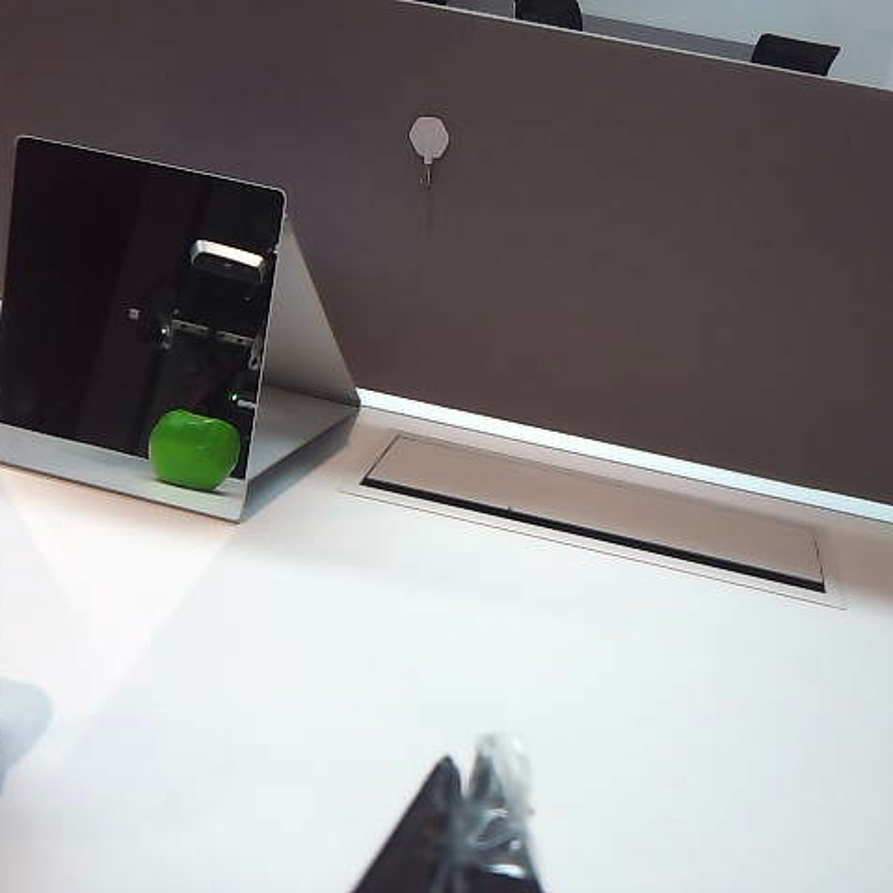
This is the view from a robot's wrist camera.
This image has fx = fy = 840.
Query: What's the actual width across the apple at [192, 447] (cm)?
Result: 6.4
